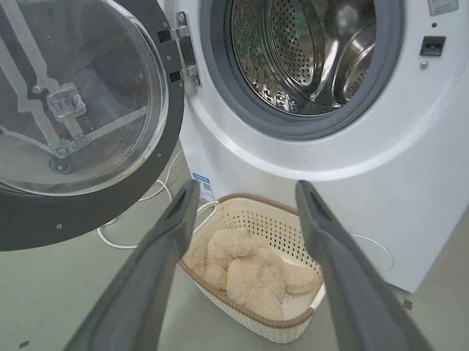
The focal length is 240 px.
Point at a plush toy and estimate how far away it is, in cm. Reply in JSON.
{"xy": [247, 271], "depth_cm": 47.7}
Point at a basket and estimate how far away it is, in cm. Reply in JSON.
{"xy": [268, 220], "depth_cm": 58.9}
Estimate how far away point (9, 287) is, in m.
0.649
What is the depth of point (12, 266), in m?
0.711
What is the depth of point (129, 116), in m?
0.467
